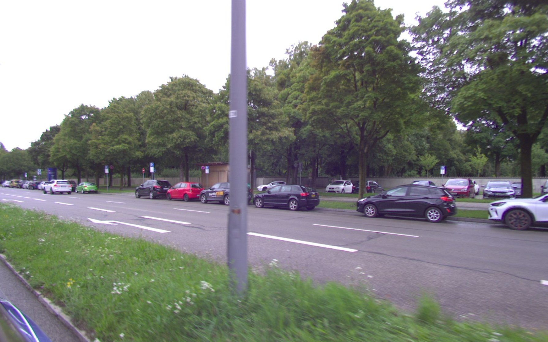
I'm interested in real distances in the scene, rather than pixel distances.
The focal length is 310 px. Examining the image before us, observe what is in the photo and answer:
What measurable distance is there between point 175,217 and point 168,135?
16.1 meters

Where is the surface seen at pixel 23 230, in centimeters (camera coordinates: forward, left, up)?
(707, 589, -135)

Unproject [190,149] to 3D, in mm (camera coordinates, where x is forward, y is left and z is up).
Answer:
(28148, 7684, 1936)

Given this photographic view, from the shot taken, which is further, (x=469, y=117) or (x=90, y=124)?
(x=90, y=124)

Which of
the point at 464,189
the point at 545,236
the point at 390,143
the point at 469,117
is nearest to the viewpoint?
the point at 545,236

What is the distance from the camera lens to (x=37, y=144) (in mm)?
51259

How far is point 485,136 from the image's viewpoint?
143ft

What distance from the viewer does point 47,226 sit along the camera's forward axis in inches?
293

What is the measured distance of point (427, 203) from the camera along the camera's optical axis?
39.5ft

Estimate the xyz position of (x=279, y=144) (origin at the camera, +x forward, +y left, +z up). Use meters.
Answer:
(22.50, -0.36, 1.90)

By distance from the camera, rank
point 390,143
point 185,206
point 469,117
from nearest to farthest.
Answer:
point 469,117 < point 185,206 < point 390,143

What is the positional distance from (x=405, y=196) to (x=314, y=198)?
498 cm

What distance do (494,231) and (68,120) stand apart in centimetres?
4919

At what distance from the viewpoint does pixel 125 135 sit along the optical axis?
38974mm

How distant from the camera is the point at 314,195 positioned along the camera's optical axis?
1635 cm

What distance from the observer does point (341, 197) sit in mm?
24491

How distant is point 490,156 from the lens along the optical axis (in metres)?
47.8

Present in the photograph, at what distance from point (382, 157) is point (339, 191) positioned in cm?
1051

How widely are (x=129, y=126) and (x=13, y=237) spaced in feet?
121

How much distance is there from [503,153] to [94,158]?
53118 millimetres

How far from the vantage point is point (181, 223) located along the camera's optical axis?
35.4ft

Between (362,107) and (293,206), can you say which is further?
(293,206)

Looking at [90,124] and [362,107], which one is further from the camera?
[90,124]
